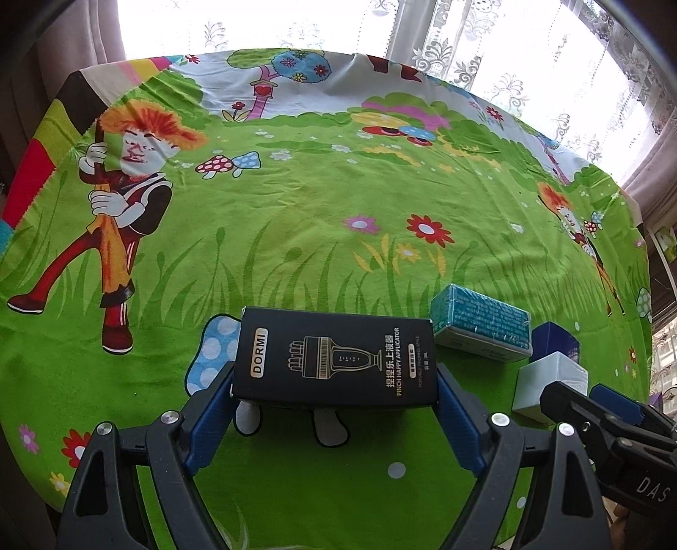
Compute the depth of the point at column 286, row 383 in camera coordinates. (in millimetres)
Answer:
That's 92 millimetres.
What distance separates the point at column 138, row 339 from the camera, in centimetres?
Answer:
Maybe 12.3 centimetres.
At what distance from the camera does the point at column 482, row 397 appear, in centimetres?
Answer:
Around 13.7 centimetres.
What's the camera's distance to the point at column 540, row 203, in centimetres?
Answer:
I'd say 27.9 centimetres.
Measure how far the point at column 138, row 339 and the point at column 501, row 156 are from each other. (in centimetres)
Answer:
It comes to 50.5 centimetres.
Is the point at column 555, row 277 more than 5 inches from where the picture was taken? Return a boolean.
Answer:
True
